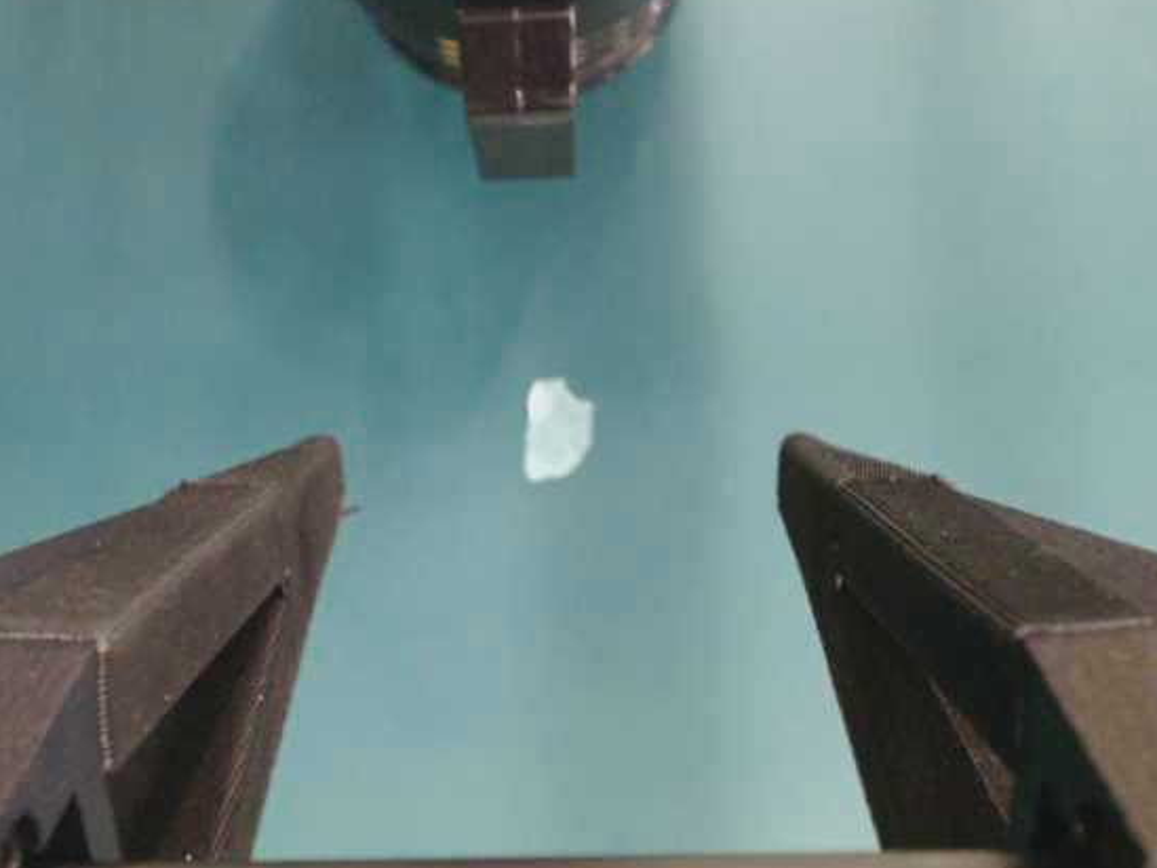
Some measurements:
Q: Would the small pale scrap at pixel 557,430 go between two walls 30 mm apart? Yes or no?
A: Yes.
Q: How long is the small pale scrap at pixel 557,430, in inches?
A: 0.7
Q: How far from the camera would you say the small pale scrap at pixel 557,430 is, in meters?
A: 0.241
